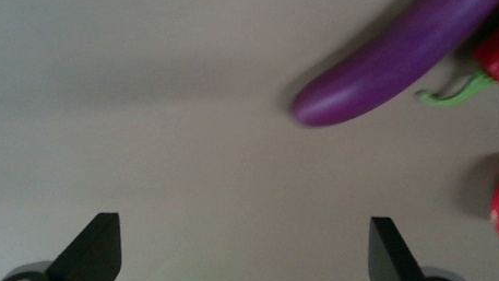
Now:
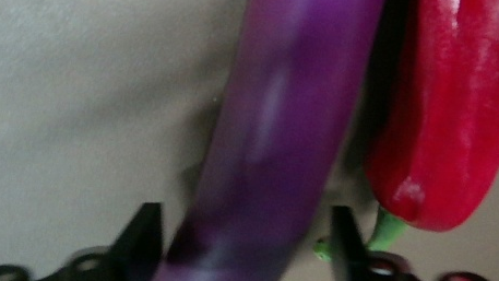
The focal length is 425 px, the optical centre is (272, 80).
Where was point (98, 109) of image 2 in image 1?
out of view
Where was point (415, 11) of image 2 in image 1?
out of view
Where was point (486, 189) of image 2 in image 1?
out of view
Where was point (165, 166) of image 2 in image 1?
[369, 22]
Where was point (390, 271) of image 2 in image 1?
on the gripper
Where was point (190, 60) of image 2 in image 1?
out of view
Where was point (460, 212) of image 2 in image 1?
out of view
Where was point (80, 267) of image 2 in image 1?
on the gripper
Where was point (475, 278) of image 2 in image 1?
on the gripper
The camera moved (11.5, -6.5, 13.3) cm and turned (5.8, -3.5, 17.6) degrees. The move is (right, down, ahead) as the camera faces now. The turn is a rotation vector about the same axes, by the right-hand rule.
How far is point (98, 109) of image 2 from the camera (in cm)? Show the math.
In image 1: out of view, so can't triangulate
Depth by eye ≈ 15.1 cm
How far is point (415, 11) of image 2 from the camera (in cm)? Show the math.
In image 1: out of view, so can't triangulate
Depth by eye ≈ 11.3 cm
